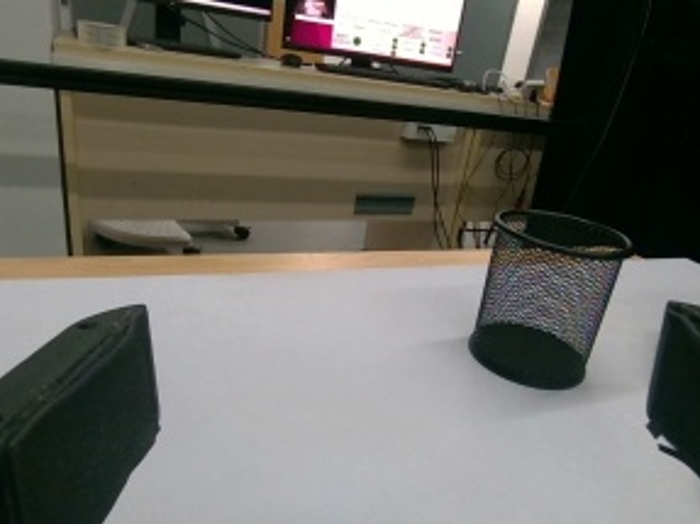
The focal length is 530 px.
Operator: After the wrist spins the camera half a turn around its viewing axis, where would the monitor be relative to the cup: right or left?
Robot: Right.
Operator: If you pan a magnifier downward starting at the photo's top edge, which of the monitor or the cup does it pass over first?
Robot: The monitor.
Operator: Starting at the cup and applying the offset to the monitor twice, on which side of the monitor do you land, left or right?
Robot: Left.
Operator: Adding atmospheric haze in post, where far objects fade toward gray, which of the monitor or the cup would fade more toward gray?
Robot: The monitor.
Operator: If the monitor and the cup were lined up directly in front of the lens without changing how far each is from it, which would stay fully visible, the cup or the monitor?
Robot: The cup.
